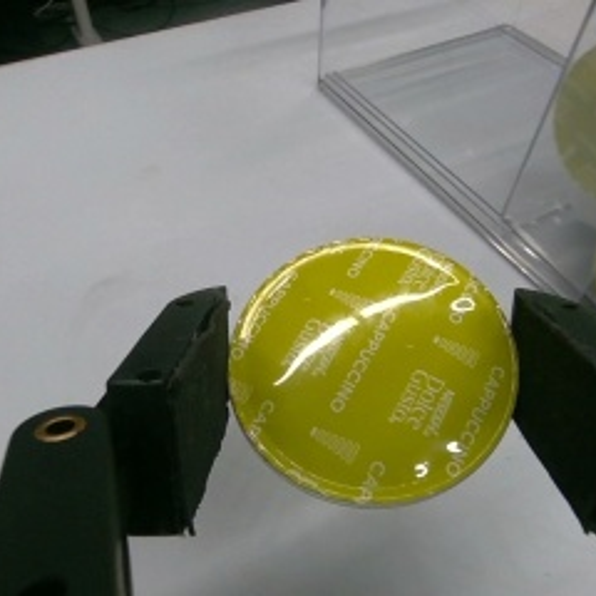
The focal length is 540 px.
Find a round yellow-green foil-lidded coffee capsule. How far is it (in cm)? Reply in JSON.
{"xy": [373, 371], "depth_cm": 9.5}
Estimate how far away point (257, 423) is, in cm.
9.5
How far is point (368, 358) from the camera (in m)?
0.096
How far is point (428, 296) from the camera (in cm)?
10.0
